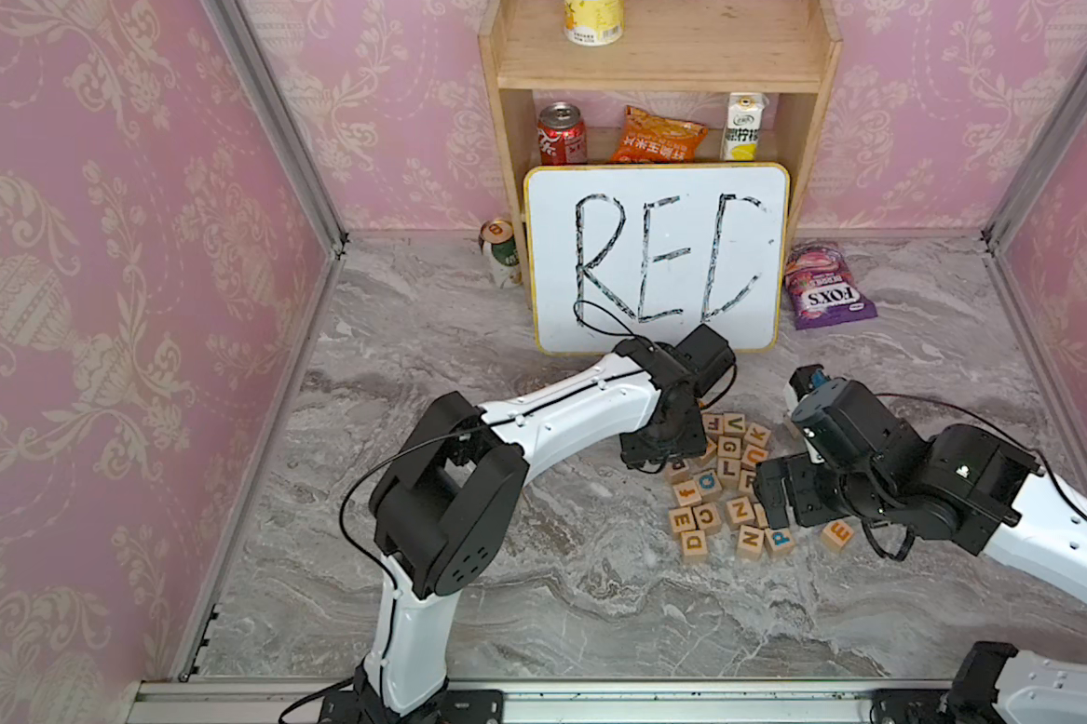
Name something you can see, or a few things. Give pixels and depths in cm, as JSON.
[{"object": "purple candy bag", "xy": [823, 289], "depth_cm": 110.8}, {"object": "wooden shelf", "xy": [788, 47], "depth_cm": 84.2}, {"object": "green white bottle", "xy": [498, 240], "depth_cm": 107.4}, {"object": "small milk carton", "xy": [745, 113], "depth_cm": 89.6}, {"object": "red soda can", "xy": [561, 127], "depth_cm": 91.3}, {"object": "orange snack bag", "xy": [644, 137], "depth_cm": 99.5}]
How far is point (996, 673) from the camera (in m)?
0.65
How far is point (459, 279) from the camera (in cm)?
117.0
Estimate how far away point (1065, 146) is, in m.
1.08
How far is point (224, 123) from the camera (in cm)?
93.7
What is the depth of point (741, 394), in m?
1.02
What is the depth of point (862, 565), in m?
0.87
